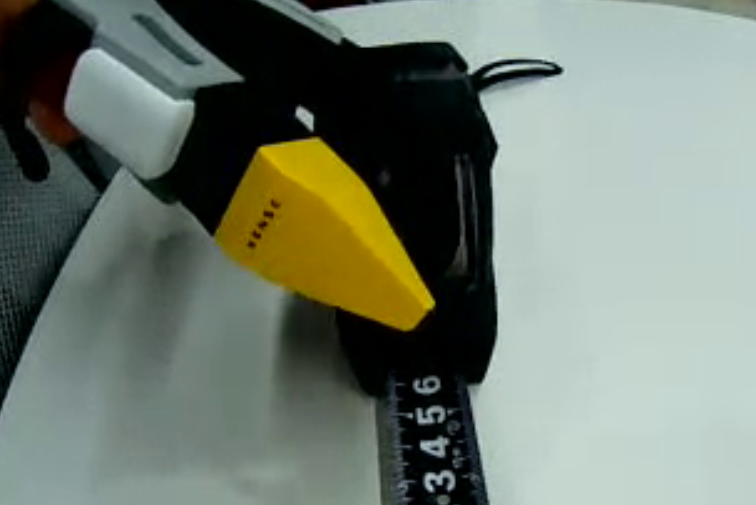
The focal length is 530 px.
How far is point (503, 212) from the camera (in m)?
0.215
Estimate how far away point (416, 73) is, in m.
0.121
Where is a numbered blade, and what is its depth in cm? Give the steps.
Position in the image: (433, 473)
Edge pixels: (386, 498), (483, 480)
Span in the image = sqrt((483 - 386)^2 + (498 - 480)^2) = 99 px
Physical span: about 2.4 cm
Depth = focal length * physical span / span in the image = 530 * 2.4 / 99 = 12.8 cm
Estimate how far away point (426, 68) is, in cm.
12.2
